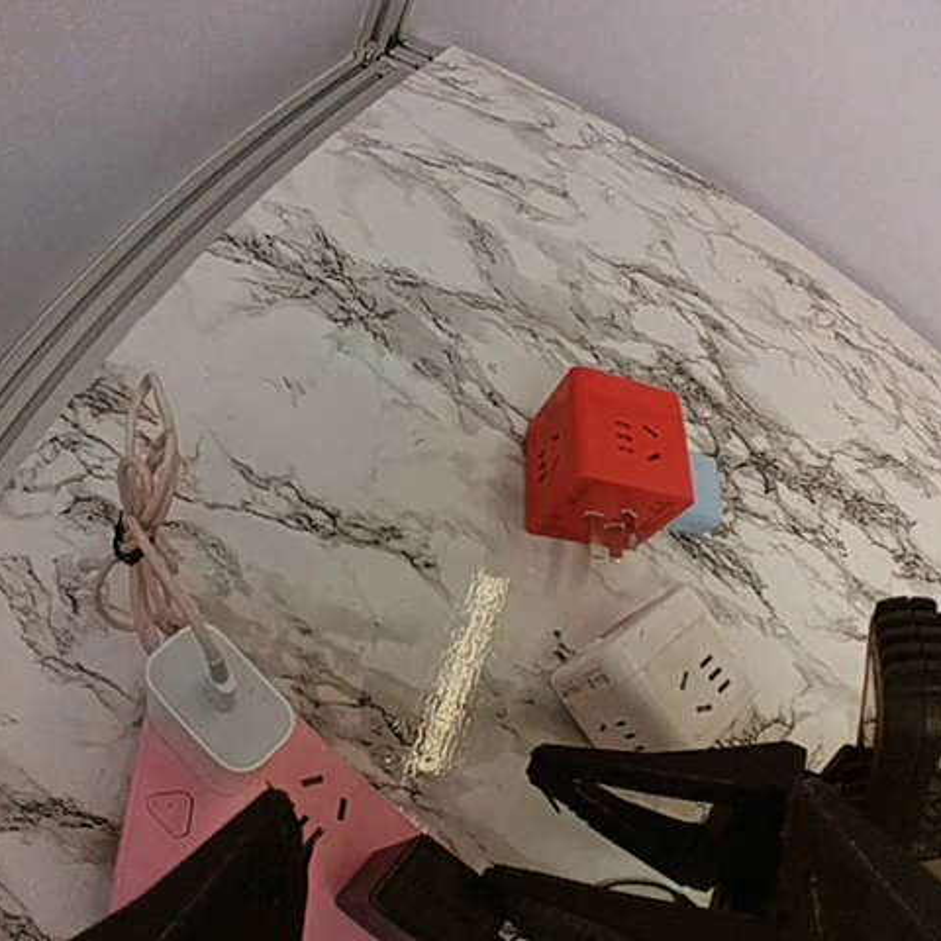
**Question:** If this image were projected onto a see-through screen, is the white plug block located at (657, 685) on the right or left for viewers on the projector's side? Format: JSON
**Answer:** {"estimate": "right"}

**Question:** Which way should the camera pan to push the white plug block located at (657, 685) further from the centre of the view, left or right? Format: JSON
**Answer:** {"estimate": "left"}

